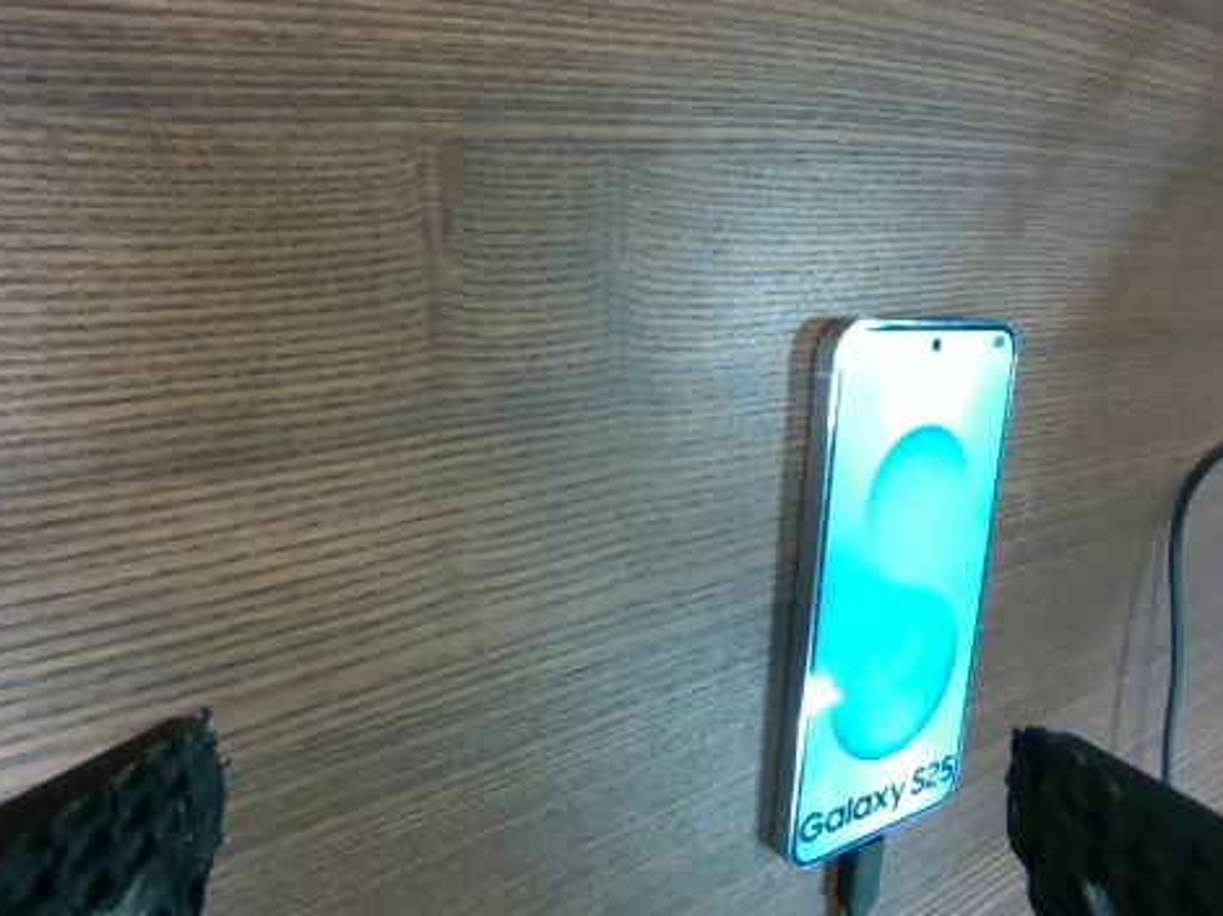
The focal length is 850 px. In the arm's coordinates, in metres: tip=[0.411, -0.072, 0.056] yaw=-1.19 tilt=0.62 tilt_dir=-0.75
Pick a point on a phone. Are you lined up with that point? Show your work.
Phone: at (909, 415)
Going straight down, the gripper lands at: (413, 587)
Offset right in the picture ≈ 0.123 m
Offset up in the picture ≈ 0.025 m
Picture right, in the arm's axes = (cos(yaw), sin(yaw)) = (cos(-1.19), sin(-1.19)) = (0.372, -0.928)
Picture up, in the arm's axes = (-sin(yaw), cos(yaw)) = (0.928, 0.372)
Move = offset right × picture right + offset up × picture up = 0.123 × (0.372, -0.928) + 0.025 × (0.928, 0.372) = (0.069, -0.105) m
Goal = tip + move = (0.411, -0.072) + (0.069, -0.105) = (0.480, -0.177) m
Distance to move = √(0.069² + (-0.105)²) = 0.126 m
Lined up (within 0.02 m)? 0.126 ≥ 0.02, so no
